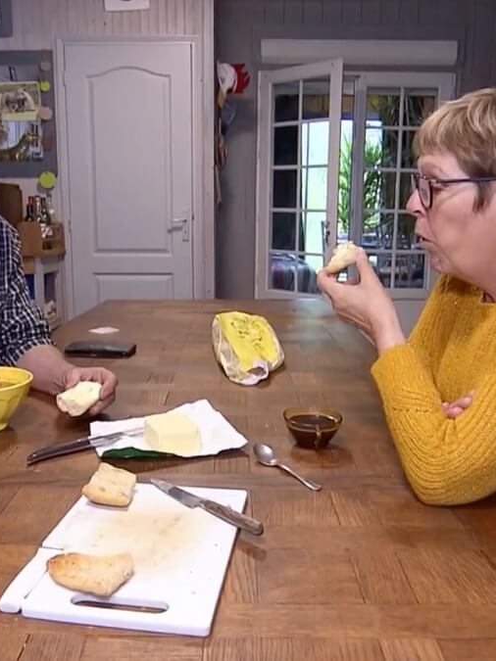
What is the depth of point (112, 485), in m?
0.75
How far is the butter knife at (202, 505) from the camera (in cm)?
71.5
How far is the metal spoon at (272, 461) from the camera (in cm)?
88.0
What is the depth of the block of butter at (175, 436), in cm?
90.3
